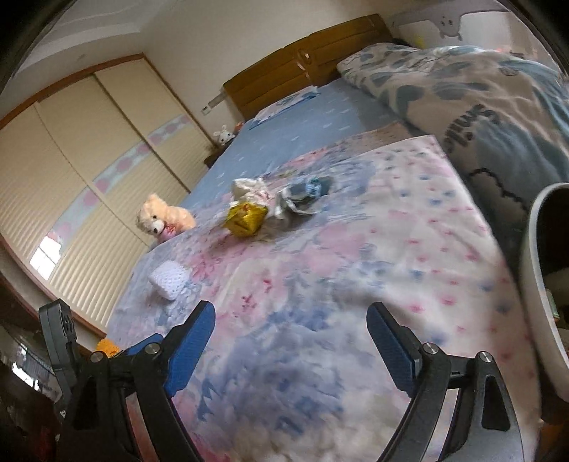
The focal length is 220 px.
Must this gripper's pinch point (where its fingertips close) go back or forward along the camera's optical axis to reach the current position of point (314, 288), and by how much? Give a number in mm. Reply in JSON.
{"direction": "forward", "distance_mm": 73}

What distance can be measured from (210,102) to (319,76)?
125.0cm

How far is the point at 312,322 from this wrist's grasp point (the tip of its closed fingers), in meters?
0.062

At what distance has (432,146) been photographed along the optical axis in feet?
0.832

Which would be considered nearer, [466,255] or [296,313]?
[466,255]

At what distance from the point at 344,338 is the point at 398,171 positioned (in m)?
0.216

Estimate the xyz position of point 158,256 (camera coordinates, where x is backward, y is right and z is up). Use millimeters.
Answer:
(-541, -372, -35)

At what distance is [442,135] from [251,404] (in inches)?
18.81

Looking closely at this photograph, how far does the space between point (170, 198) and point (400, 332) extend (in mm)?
2116

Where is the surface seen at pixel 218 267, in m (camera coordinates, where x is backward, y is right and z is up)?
(-0.324, -0.109, -0.037)

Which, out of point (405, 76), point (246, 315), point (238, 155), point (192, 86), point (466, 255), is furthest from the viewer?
point (192, 86)

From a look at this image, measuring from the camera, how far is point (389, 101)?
55.1 centimetres

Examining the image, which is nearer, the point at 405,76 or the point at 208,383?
the point at 208,383

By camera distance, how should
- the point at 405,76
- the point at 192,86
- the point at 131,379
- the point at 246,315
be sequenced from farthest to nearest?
the point at 192,86
the point at 405,76
the point at 246,315
the point at 131,379

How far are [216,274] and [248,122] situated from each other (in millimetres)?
2139

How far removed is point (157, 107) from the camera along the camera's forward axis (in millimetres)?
1706

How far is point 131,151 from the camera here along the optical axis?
144.6 cm

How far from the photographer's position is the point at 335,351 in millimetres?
150

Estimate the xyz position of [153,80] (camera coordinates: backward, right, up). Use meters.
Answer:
(-1.638, -1.582, 1.910)

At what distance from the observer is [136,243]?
1389 mm

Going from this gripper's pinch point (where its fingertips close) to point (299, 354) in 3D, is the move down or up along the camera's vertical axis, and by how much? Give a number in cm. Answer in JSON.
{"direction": "down", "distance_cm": 5.4}

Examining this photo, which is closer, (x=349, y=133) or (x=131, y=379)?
(x=131, y=379)

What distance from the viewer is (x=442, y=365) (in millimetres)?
56

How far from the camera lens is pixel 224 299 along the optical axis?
26.5 cm

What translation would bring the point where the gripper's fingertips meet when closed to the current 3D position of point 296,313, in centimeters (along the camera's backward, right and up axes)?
(-6.5, 0.5, -2.8)

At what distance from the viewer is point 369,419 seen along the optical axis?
100mm

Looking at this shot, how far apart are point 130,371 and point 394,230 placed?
223 millimetres
